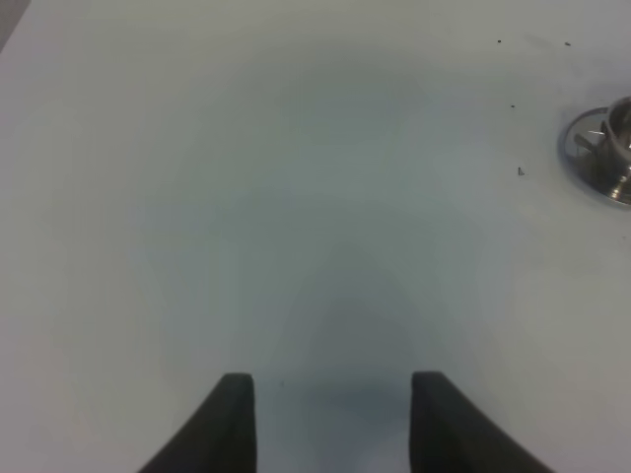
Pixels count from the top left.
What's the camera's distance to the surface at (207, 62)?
56 cm
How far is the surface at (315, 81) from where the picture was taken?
54 cm
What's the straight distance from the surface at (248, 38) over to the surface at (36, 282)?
29 cm
